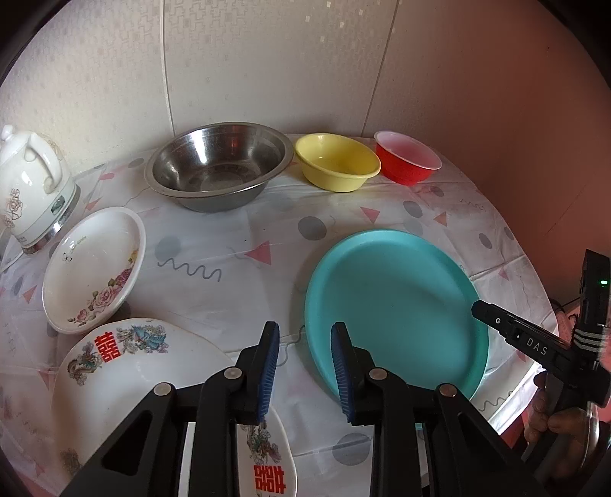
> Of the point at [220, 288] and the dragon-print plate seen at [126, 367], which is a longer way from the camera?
I'd go with the point at [220, 288].
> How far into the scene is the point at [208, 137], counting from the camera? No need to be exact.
Depth: 10 inches.
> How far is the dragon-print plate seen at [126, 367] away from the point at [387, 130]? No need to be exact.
About 24 inches apart.
